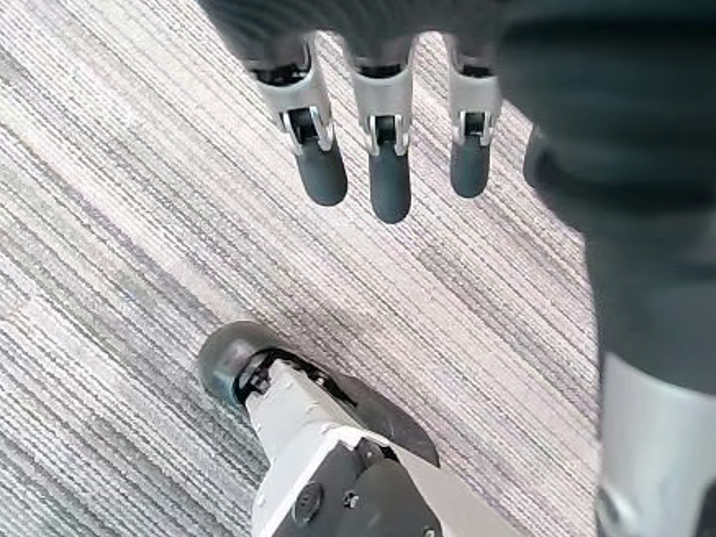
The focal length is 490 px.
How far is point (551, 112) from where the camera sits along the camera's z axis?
53mm

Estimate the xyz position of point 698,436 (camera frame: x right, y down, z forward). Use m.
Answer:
(0.041, 0.020, 0.055)

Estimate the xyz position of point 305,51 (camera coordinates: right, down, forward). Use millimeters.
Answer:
(-10, -44, 102)

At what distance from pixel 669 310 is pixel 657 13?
1.18 inches

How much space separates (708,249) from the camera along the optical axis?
0.046 m

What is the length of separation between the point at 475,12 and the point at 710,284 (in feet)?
0.136

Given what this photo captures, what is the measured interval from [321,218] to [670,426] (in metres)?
0.419

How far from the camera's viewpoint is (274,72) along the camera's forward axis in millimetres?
121

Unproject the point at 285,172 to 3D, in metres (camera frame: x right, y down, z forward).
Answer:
(-0.065, -0.088, 0.468)

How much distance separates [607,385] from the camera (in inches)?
2.46

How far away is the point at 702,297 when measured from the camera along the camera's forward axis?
0.161 feet

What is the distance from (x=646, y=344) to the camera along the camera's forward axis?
5.5 centimetres

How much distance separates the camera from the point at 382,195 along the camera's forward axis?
0.178m

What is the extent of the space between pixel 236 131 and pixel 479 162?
33.8 cm

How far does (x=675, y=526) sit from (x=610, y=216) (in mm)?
42

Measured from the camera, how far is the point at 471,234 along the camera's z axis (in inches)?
18.80

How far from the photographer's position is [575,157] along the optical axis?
2.09 inches
